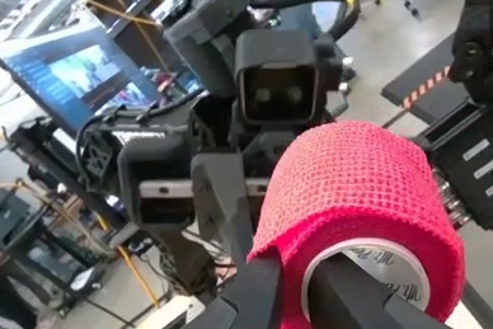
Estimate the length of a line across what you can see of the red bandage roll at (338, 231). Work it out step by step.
True size: about 4.8 cm
Endpoints: (252, 249), (445, 211)
Apparent size = sqrt((445 - 252)^2 + (249 - 211)^2) = 197 px
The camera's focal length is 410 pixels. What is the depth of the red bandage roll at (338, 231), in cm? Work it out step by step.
Distance from the camera = focal length * true size / apparent size = 410 * 4.8 / 197 = 10.0 cm
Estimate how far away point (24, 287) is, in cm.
401.1
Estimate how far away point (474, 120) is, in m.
0.666
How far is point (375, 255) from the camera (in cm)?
9.3
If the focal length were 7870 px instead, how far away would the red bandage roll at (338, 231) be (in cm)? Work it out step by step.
Distance from the camera = focal length * true size / apparent size = 7870 * 4.8 / 197 = 191.8 cm
